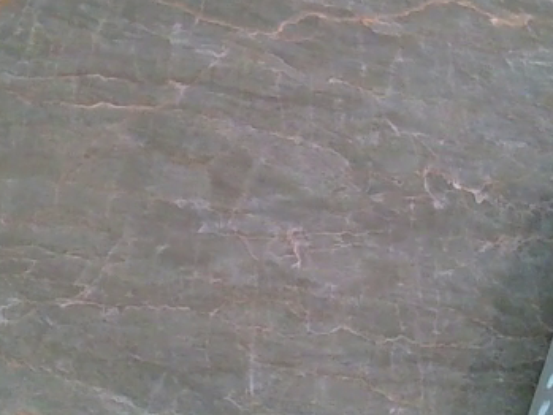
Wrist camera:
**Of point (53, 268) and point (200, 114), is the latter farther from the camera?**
yes

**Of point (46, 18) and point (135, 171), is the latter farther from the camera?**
no

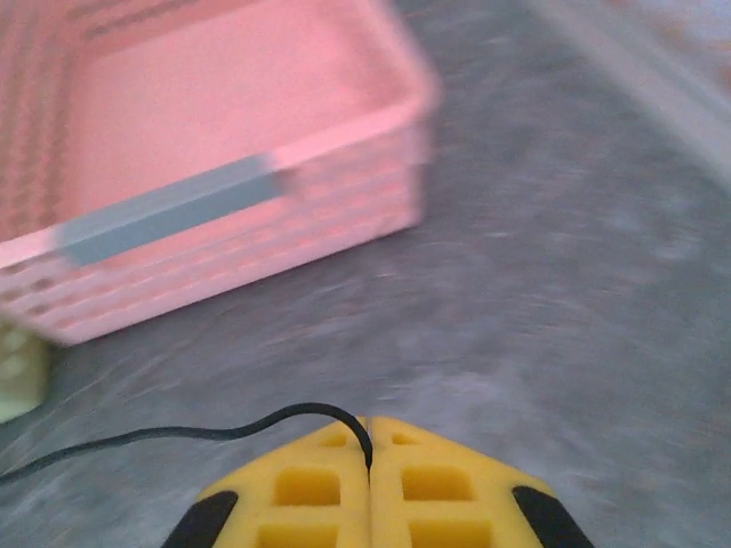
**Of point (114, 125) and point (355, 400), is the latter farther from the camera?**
no

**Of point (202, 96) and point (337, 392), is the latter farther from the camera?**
no

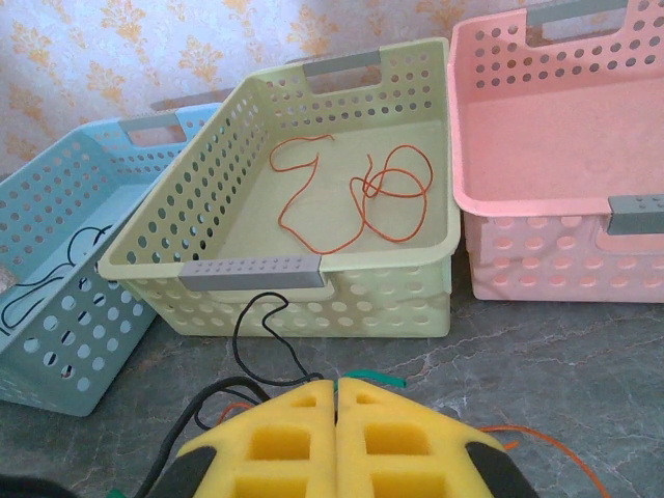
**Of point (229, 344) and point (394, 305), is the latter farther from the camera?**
no

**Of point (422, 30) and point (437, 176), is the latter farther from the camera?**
no

